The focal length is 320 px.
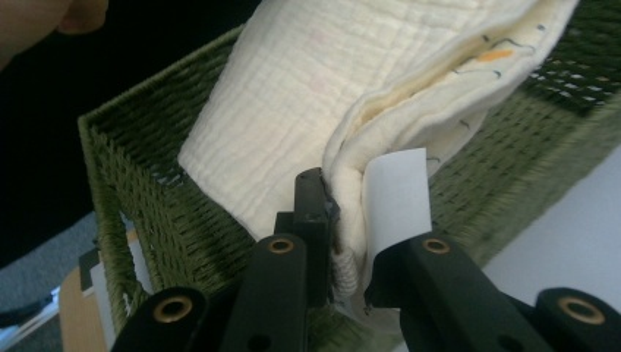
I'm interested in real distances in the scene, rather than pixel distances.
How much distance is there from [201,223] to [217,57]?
151 millimetres

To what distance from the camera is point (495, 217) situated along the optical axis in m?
0.131

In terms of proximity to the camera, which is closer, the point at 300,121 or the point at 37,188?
the point at 300,121

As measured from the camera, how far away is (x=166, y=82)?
0.876ft

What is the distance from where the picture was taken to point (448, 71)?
0.337 ft

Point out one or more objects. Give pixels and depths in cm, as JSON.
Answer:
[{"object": "white label", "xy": [396, 198], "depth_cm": 8.1}, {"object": "cloth", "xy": [308, 94], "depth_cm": 15.2}]

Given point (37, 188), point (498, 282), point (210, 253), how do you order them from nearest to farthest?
point (498, 282) < point (210, 253) < point (37, 188)

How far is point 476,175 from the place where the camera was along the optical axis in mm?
263

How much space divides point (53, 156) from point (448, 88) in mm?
1008

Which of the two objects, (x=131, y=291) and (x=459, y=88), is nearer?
(x=459, y=88)

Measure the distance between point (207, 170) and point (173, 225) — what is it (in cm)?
16.2

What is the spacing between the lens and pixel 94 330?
279mm

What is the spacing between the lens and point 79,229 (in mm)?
1141

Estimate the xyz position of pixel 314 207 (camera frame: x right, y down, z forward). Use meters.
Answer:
(0.001, 0.008, 0.086)

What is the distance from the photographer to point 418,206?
0.079 m

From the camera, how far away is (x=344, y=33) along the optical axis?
14.8cm

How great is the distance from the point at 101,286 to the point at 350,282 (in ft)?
1.025

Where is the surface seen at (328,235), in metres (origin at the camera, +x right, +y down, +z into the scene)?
(0.005, 0.015, 0.081)
